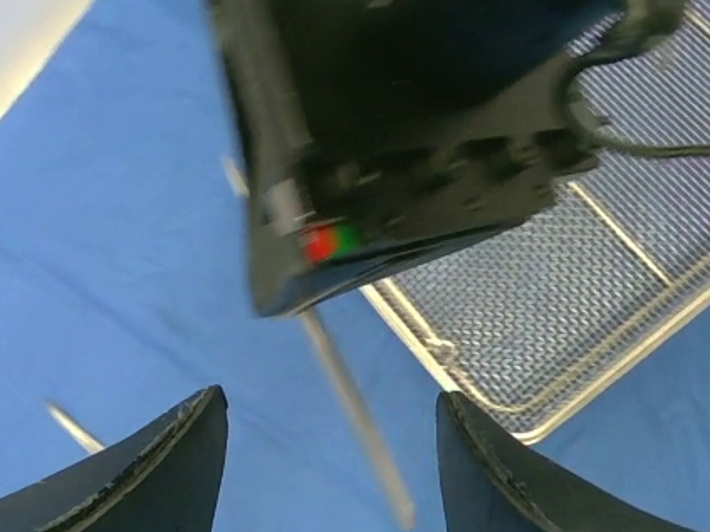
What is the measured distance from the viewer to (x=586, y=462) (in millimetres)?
421

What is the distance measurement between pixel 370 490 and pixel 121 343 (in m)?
0.212

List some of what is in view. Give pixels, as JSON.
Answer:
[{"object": "held instrument", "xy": [360, 422]}]

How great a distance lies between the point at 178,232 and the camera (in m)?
0.506

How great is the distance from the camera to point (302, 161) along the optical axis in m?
0.117

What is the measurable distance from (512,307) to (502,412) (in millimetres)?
73

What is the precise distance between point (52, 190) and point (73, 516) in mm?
507

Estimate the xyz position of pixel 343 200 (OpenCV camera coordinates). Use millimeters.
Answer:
(-2, -12, 121)

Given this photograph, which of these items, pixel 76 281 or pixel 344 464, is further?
pixel 76 281

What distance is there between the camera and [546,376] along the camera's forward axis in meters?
0.440

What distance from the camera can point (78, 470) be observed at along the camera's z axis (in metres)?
0.093

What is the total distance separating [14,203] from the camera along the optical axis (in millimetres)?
529

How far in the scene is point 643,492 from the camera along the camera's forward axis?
0.412 meters

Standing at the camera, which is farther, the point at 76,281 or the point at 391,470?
the point at 76,281

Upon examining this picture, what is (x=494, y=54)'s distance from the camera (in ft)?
0.377

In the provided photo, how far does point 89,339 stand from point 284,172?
0.419 m

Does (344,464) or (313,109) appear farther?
(344,464)

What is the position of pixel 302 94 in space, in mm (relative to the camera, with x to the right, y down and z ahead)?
(-9, -29, 116)
